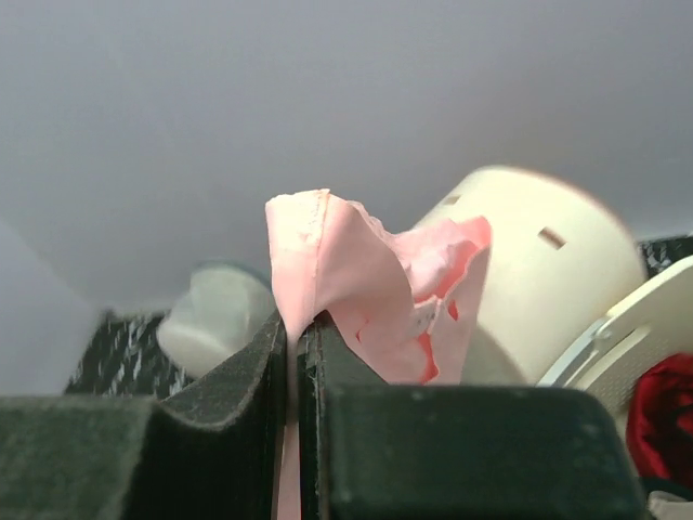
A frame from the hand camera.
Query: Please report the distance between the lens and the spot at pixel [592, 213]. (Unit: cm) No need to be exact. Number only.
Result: 43
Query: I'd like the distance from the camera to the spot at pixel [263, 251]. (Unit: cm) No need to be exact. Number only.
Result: 81
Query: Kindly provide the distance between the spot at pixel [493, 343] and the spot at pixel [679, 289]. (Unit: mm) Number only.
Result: 180
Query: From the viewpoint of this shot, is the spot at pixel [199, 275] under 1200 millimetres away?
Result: Yes.
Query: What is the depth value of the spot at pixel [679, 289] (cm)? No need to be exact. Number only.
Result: 42
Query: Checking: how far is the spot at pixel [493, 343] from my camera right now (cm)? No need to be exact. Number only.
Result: 39
